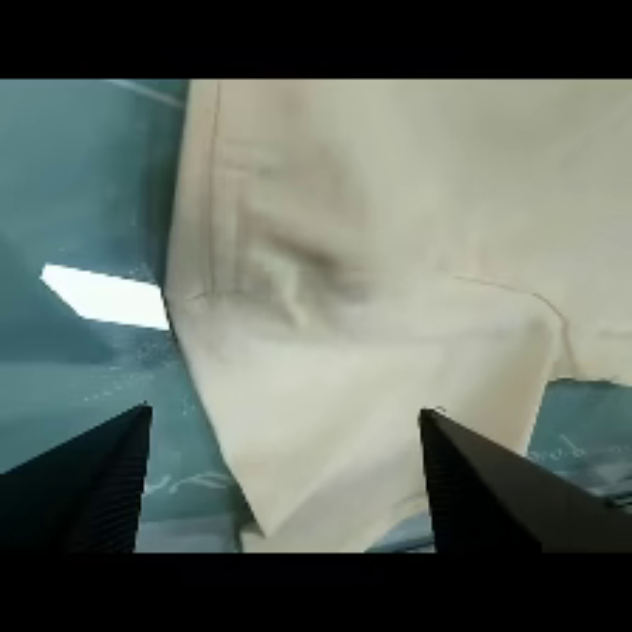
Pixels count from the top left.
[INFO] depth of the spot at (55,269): 18 cm
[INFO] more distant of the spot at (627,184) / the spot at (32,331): the spot at (627,184)
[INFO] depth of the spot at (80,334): 20 cm
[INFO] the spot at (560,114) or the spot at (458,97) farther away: the spot at (560,114)
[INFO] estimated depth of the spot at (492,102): 20 cm
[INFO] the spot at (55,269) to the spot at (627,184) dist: 22 cm
